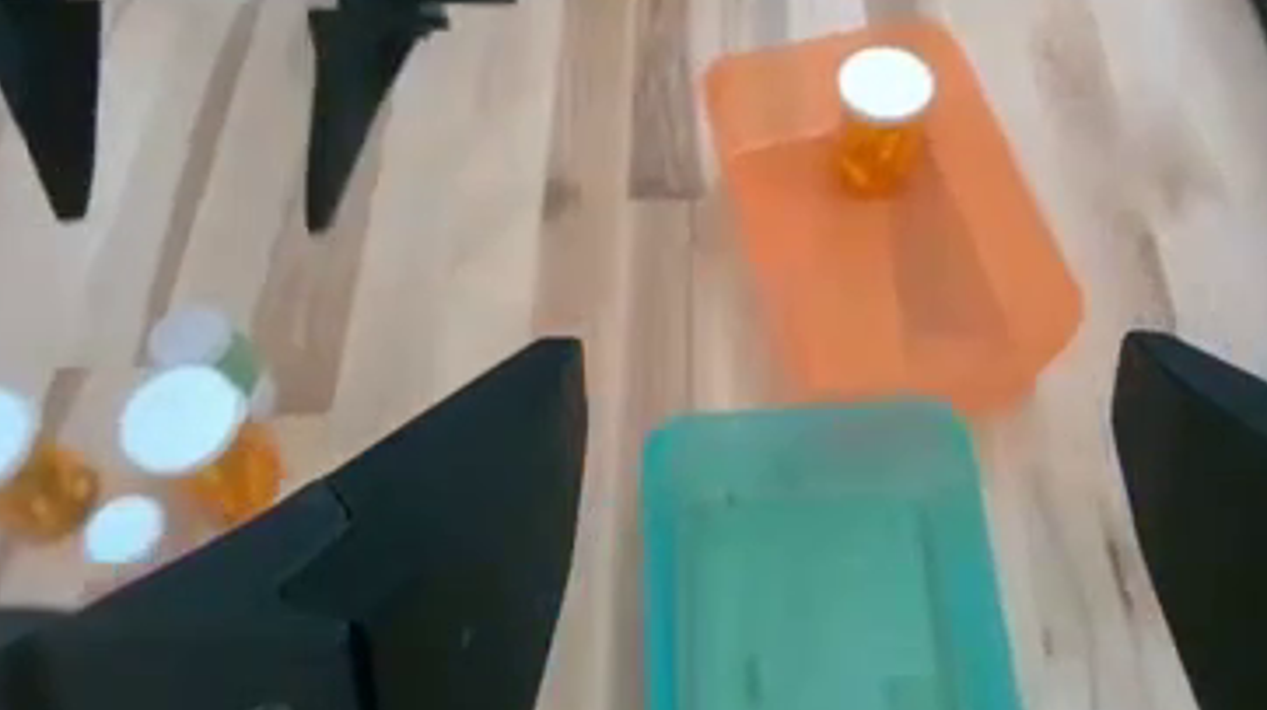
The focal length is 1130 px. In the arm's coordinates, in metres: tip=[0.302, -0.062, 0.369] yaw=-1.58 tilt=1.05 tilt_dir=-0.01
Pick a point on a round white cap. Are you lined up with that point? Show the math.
Round white cap: pixel (180, 414)
Where the gripper would land if lowered straight down: below the picture
Gap right in the picture ≈ -0.231 m
Gap up in the picture ≈ 0.159 m
Picture right, in the arm's axes = (cos(yaw), sin(yaw)) = (cos(-1.58), sin(-1.58)) = (-0.009, -1.000)
Picture up, in the arm's axes = (-sin(yaw), cos(yaw)) = (1.000, -0.009)
Move = gap right × picture right + gap up × picture up = -0.231 × (-0.009, -1.000) + 0.159 × (1.000, -0.009) = (0.161, 0.230) m
New position = tip + move = (0.302, -0.062) + (0.161, 0.230) = (0.463, 0.168) m
Distance to move = √(0.161² + 0.230²) = 0.281 m
Lined up (within 0.02 m)? 0.281 ≥ 0.02, so no
